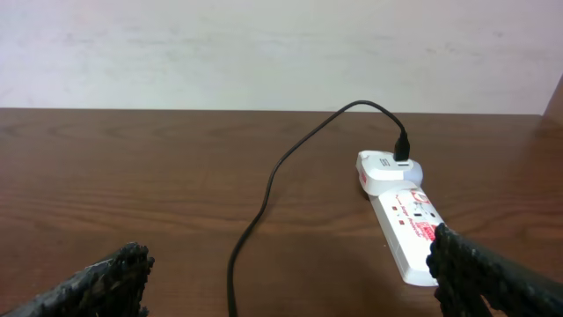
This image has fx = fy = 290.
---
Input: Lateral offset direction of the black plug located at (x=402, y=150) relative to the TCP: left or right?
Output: right
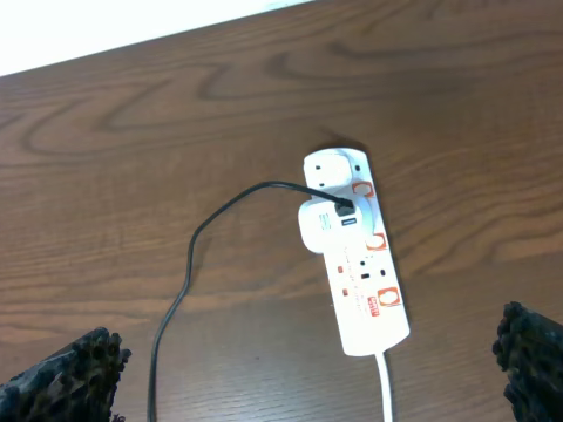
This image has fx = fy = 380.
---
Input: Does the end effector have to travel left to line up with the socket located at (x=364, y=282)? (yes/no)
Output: no
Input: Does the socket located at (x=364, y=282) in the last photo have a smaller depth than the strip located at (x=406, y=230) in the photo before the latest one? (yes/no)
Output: no
